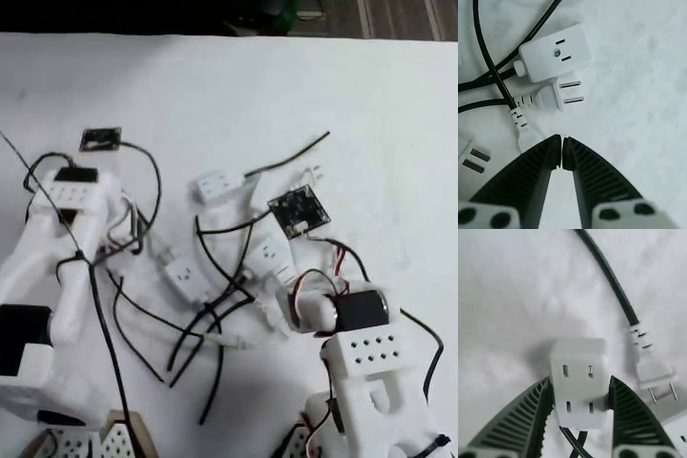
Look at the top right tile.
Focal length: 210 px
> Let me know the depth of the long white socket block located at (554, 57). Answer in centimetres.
About 15 cm.
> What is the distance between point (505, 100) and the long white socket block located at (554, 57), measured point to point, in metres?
About 0.05 m.
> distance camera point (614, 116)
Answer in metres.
About 0.18 m.
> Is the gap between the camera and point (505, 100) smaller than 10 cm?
No.
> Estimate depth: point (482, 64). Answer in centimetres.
About 17 cm.
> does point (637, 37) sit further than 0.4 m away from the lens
No.
